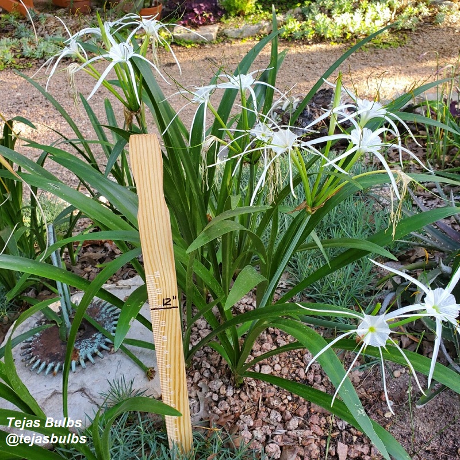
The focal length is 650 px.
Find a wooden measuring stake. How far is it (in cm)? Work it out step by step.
Pixel: (161, 284)
Endpoints: (143, 134), (184, 452)
Size in pixels = √((184 − 143)² + (452 − 134)²) = 321 px
Physical size ≈ 54.4 cm
Depth = focal length × physical size / size in pixels = 650 × 54.4 / 321 = 110.2 cm
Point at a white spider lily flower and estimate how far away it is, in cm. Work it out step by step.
Pixel: (367, 338)
Endpoints: (298, 303), (423, 392)
Size in pixels = √((423 − 298)² + (392 − 303)²) = 153 px
Physical size ≈ 23.9 cm
Depth = focal length × physical size / size in pixels = 650 × 23.9 / 153 = 101.5 cm
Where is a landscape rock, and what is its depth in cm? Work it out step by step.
Pixel: (248, 30)
Endpoints: (223, 34), (271, 26)
Size in pixels = √((271 − 223)² + (34 − 26)²) = 49 px
Physical size ≈ 33.1 cm
Depth = focal length × physical size / size in pixels = 650 × 33.1 / 49 = 439.1 cm
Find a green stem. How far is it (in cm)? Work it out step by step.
Pixel: (302, 174)
Endpoints: (295, 149), (311, 206)
Size in pixels = √((311 − 295)² + (206 − 149)²) = 59 px
Physical size ≈ 10.2 cm
Depth = focal length × physical size / size in pixels = 650 × 10.2 / 59 = 112.4 cm
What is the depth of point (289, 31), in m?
4.44
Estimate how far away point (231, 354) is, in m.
1.50
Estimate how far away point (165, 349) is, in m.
1.16
